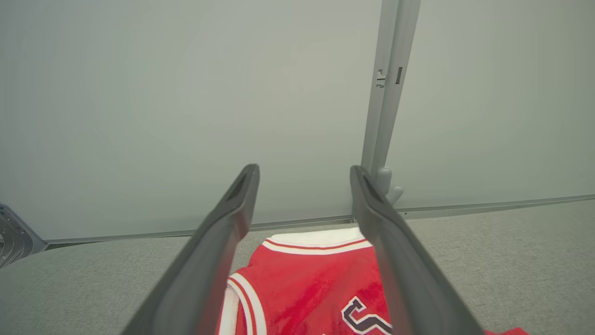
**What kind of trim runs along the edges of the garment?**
The edges have white bands with a red stripe running through them.

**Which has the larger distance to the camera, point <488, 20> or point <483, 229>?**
Farther: point <488, 20>

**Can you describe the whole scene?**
A red garment with white trim and part of a dark, white-outlined marking lies on a speckled grey surface, partly cut off by the bottom of the photo. Two dark grey gripper fingers reach in from below over it. Behind them are plain pale panels with an upright metal post between them.

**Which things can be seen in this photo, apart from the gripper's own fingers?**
A red and white garment, a grey surface, pale panels and a metal post are in view.

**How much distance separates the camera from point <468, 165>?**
It's 23.9 inches away.

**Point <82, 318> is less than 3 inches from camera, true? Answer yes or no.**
no

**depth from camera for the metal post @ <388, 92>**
Estimated at 19.2 inches.

